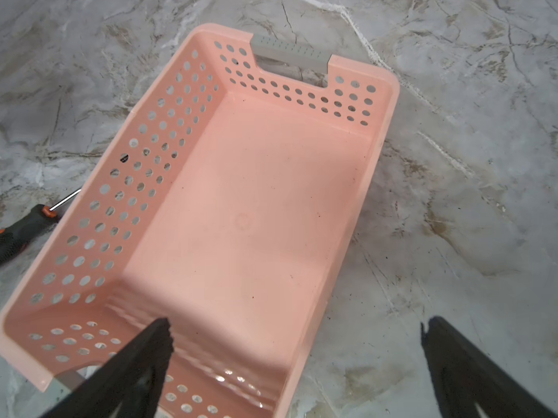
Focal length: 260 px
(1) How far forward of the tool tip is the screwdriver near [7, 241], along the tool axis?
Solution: ~160 millimetres
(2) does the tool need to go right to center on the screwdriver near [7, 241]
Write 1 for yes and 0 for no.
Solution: 0
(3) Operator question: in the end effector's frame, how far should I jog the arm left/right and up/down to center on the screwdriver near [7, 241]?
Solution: left: 303 millimetres and down: 88 millimetres
